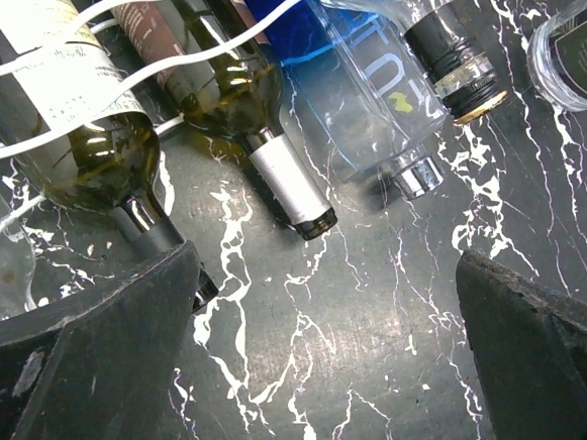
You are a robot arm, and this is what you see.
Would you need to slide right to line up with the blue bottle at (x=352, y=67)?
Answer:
yep
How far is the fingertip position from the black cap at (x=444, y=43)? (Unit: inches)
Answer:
4.7 inches, roughly.
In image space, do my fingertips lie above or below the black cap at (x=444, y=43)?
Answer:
In the picture, the fingertips are below the black cap at (x=444, y=43).
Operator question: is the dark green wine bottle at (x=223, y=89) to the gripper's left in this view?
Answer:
yep
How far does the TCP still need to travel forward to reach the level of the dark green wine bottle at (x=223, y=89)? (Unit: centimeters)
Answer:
14.0 centimeters along the approach axis.
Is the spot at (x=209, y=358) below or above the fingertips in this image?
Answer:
The spot at (x=209, y=358) appears below the fingertips in the image.
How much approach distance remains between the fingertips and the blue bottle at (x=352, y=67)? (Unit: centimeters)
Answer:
Estimated 16.1 centimeters.
